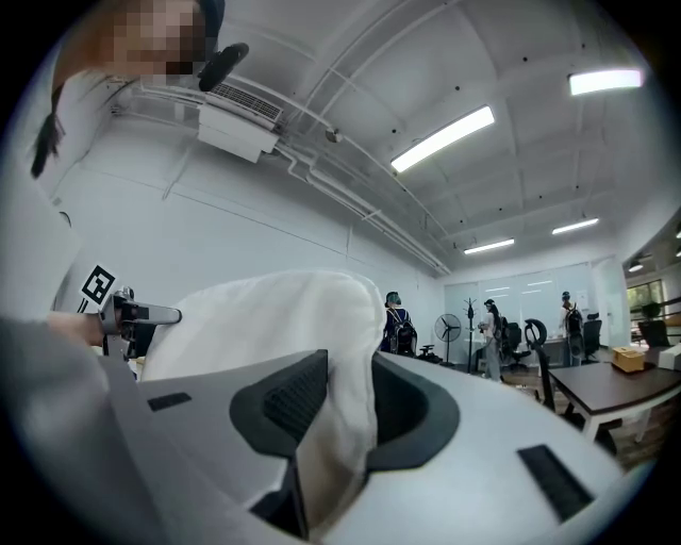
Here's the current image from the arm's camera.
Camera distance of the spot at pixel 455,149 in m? 1.92 meters
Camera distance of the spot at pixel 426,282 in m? 4.44 meters
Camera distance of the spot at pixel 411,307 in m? 3.64 meters
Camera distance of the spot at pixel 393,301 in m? 2.14 meters
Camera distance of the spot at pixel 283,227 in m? 2.07 meters
